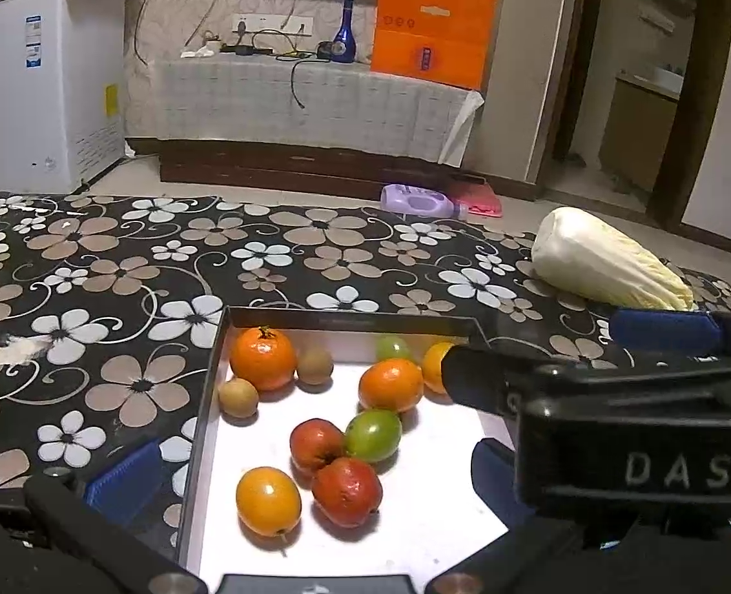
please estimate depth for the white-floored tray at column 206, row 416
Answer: About 24.0 centimeters from the camera.
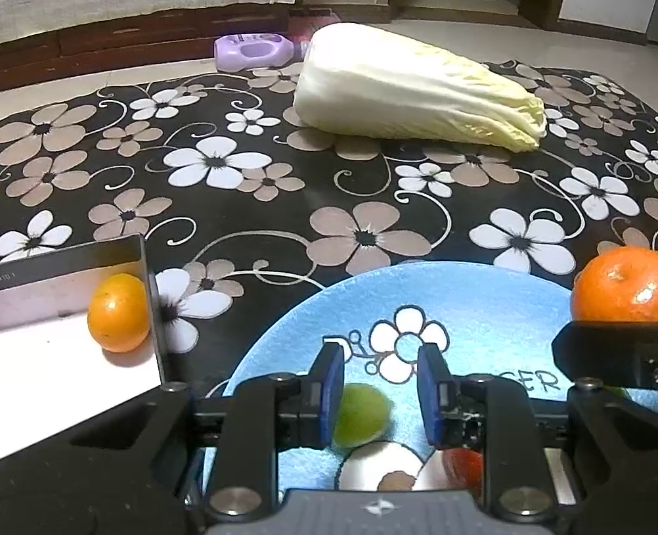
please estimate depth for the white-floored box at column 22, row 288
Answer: About 21.7 centimeters from the camera.
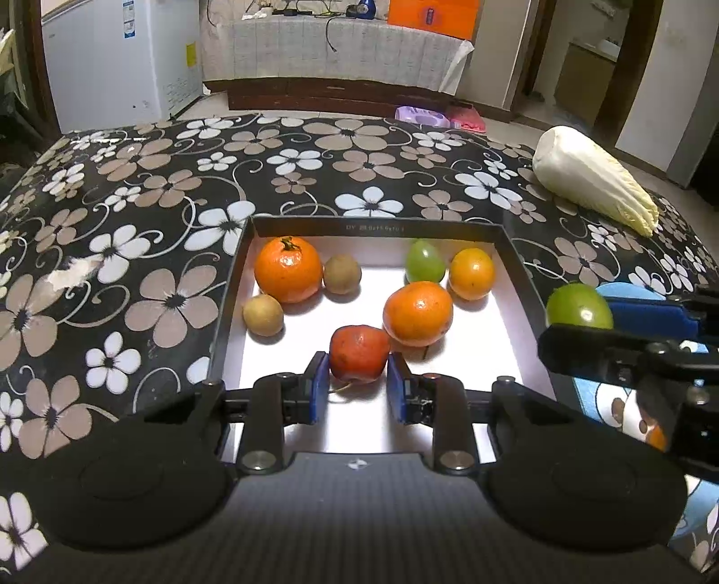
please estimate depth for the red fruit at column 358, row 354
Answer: About 14.8 centimeters from the camera.
